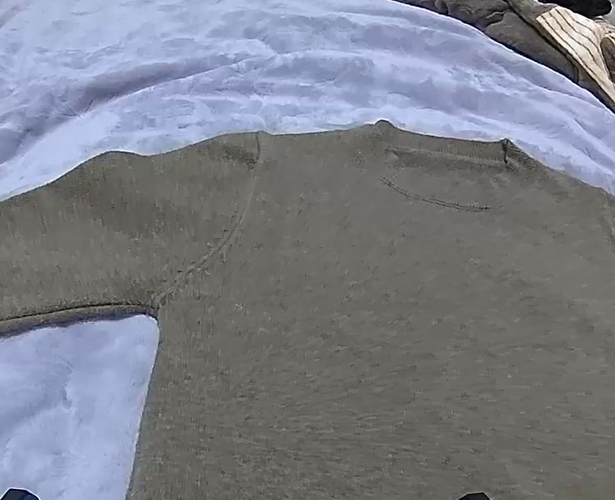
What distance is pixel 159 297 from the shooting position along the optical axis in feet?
0.989

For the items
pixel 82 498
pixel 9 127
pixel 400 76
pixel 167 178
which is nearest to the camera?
pixel 82 498

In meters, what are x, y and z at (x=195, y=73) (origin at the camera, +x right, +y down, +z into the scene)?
(-0.115, -0.199, 0.503)

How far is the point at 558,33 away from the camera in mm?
618

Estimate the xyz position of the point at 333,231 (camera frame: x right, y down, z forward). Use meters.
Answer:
(0.019, -0.013, 0.347)

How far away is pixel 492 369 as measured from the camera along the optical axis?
279 mm

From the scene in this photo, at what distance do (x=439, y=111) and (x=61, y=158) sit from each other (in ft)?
1.235

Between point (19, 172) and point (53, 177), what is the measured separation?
58 mm

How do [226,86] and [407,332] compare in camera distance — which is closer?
[407,332]

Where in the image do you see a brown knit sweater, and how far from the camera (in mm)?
(382, 353), 282 mm

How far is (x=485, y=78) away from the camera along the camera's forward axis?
56.9cm

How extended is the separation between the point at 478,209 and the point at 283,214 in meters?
0.158

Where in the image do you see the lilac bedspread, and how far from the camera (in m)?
[3, 117], 0.457 m

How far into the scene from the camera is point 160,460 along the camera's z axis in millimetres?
220

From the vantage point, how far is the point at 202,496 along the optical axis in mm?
209

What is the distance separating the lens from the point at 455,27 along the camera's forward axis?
67.0cm

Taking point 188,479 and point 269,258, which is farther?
point 269,258

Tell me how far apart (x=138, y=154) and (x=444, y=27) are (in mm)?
504

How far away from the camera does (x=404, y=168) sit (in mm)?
412
